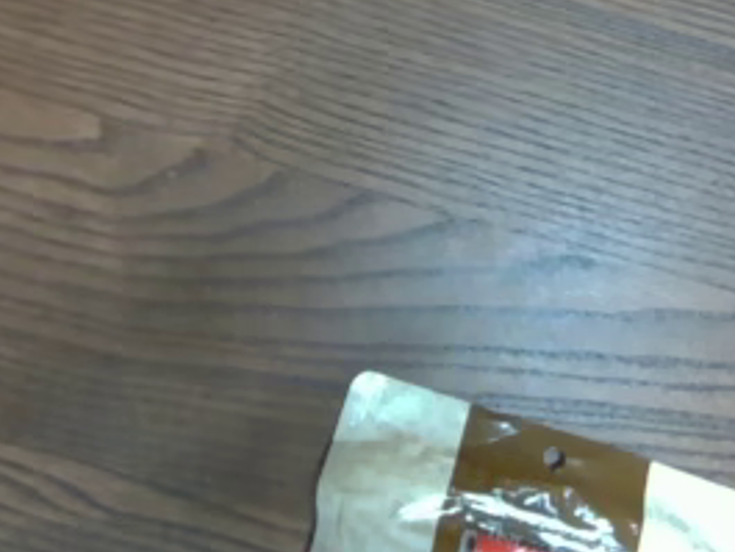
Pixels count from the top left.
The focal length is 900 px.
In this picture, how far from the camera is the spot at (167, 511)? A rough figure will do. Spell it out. thirty-three centimetres
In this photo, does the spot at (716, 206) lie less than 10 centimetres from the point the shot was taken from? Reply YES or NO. NO
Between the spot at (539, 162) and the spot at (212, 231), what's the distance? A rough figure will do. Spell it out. twelve centimetres
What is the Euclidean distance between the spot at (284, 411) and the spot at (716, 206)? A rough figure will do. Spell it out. eighteen centimetres
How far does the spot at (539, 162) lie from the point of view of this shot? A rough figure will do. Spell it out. thirty-three centimetres
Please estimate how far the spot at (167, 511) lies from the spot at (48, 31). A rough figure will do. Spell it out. eighteen centimetres
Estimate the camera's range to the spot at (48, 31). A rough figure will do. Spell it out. thirty-four centimetres
